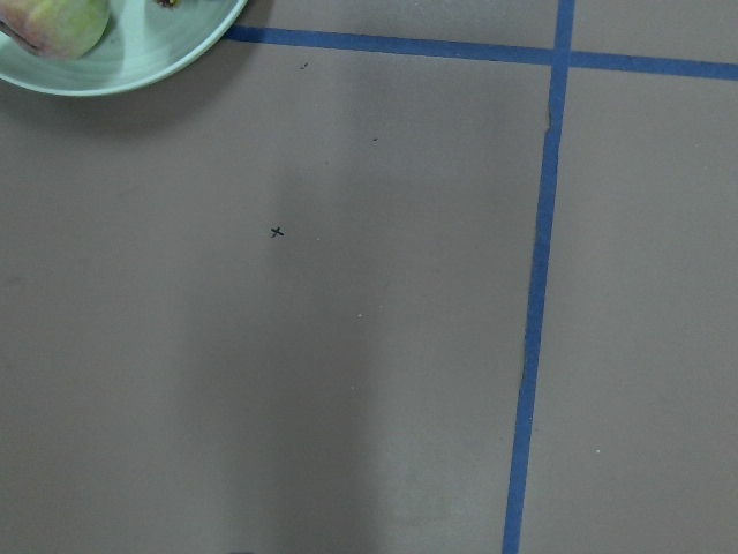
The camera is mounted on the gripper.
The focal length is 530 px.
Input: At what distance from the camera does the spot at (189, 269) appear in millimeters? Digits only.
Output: 343
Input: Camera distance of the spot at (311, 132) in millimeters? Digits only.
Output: 340
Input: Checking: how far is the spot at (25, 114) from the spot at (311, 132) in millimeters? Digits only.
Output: 189
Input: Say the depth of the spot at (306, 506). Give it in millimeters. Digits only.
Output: 339
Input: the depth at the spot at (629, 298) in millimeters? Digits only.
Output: 332
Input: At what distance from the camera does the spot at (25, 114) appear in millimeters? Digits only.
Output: 348
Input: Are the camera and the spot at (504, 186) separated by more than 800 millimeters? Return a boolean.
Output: false
